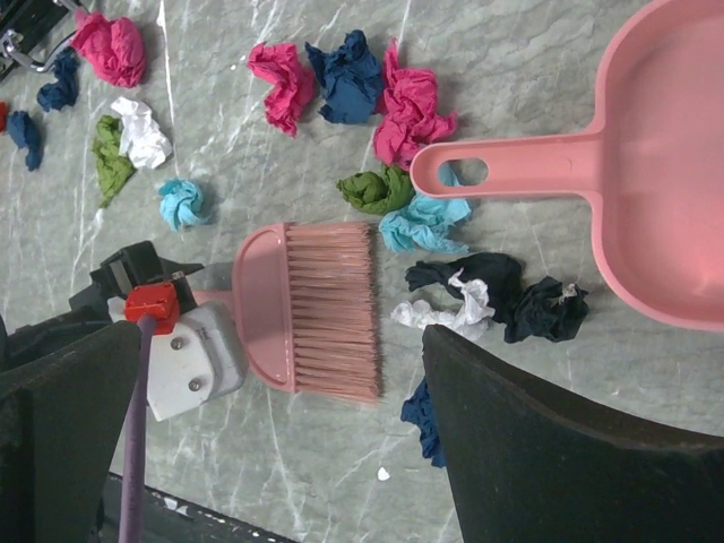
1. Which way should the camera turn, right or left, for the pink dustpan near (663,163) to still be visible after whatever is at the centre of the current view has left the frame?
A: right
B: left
A
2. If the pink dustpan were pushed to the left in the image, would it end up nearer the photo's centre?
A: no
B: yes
B
